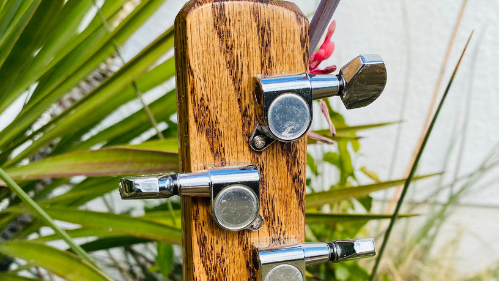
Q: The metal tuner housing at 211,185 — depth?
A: 7.6 inches
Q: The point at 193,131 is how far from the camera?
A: 7.8 inches
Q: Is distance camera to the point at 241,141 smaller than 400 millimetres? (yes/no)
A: yes
